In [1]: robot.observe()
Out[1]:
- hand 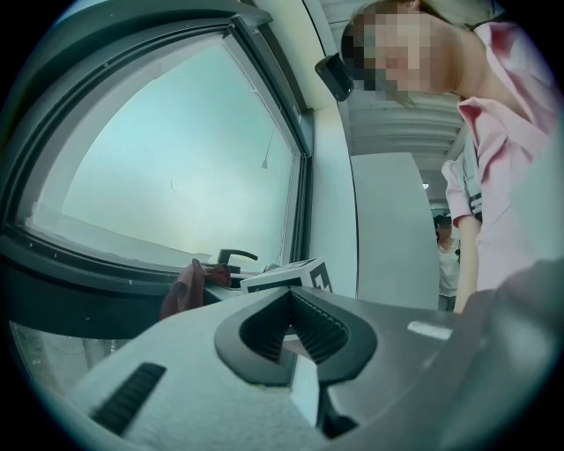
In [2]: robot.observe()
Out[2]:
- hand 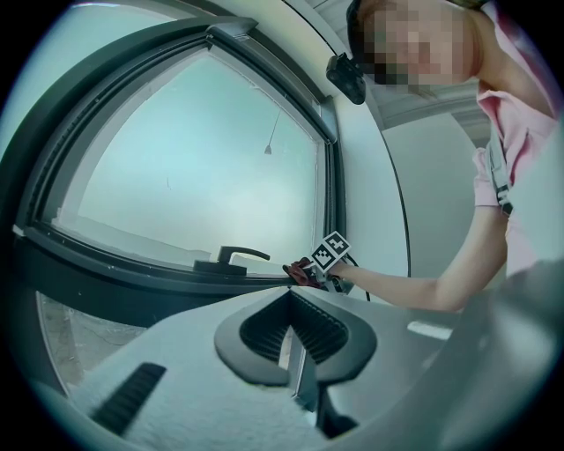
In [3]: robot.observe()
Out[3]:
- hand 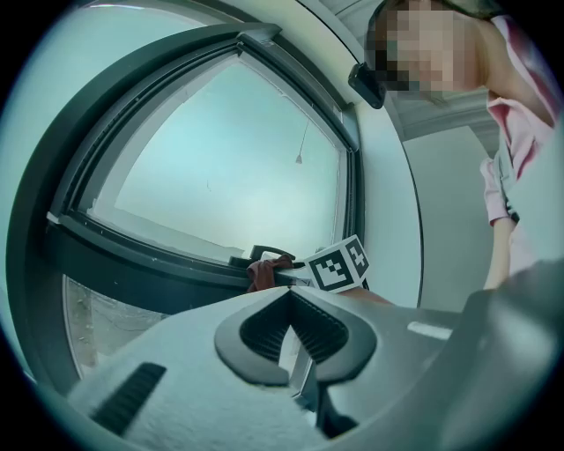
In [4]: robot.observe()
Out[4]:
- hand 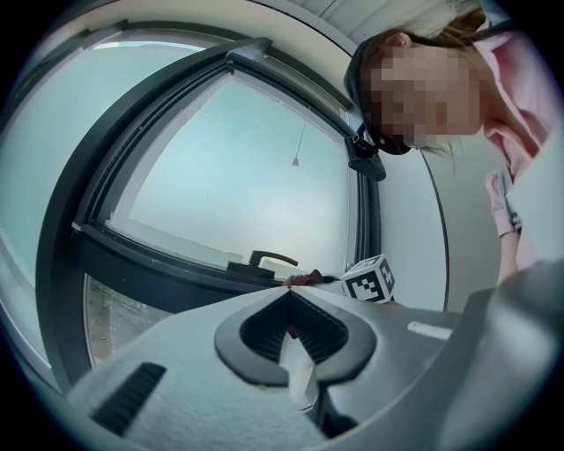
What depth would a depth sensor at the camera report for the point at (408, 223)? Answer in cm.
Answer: 40.5 centimeters
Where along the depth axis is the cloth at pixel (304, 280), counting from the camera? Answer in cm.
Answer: 26.5 centimeters
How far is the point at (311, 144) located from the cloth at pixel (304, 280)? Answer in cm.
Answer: 56.0 centimeters
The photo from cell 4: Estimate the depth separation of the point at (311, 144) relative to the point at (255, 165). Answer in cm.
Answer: 15.5 centimeters
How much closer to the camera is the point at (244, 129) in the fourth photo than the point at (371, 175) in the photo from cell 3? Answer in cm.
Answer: 24.1 centimeters
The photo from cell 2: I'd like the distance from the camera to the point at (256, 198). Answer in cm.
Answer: 39.1 centimeters
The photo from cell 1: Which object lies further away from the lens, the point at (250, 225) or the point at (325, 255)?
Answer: The point at (325, 255)
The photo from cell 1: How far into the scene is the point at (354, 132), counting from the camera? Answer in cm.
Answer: 137.2 centimeters
